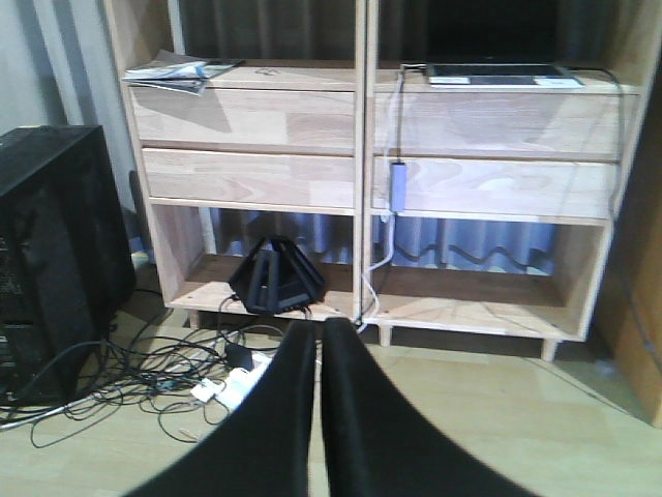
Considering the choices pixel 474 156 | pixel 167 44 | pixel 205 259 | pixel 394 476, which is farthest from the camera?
pixel 205 259

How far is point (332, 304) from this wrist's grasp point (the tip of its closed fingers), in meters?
1.420

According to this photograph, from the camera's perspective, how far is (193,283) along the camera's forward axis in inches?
64.82

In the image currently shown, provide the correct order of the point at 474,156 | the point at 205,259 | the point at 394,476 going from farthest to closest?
the point at 205,259, the point at 474,156, the point at 394,476

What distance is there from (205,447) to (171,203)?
4.525 ft

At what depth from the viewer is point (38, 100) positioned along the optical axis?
1.754m

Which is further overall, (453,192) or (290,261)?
(290,261)

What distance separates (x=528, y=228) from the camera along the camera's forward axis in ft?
5.341

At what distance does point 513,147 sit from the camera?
3.816ft

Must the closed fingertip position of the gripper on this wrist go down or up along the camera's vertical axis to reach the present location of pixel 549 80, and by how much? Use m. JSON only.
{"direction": "up", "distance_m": 0.340}

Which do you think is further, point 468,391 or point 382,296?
point 382,296

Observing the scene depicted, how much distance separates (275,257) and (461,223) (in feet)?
2.055

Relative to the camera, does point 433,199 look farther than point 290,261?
No

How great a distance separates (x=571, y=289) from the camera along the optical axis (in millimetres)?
1433

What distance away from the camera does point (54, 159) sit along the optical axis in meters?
1.323

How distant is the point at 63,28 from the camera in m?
1.635

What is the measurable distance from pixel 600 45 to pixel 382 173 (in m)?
0.665

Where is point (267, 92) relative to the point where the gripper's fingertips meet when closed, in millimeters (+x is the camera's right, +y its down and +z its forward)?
(-124, -347, 1076)

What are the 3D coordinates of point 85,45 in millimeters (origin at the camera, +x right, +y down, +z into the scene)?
(-754, -588, 1651)

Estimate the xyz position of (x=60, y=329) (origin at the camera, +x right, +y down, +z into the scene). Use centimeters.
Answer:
(-66.5, 26.0, 132.0)

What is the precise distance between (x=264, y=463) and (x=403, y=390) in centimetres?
139.2

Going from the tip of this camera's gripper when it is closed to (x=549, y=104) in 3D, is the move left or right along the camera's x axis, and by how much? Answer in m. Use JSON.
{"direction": "right", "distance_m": 0.494}

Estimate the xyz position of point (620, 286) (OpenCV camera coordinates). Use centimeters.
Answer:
(82.0, 15.9, 141.2)

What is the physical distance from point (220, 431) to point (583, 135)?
4.040 ft

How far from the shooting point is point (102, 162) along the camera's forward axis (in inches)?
62.70

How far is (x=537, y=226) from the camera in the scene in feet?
5.268

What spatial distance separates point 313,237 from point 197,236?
39.5 centimetres
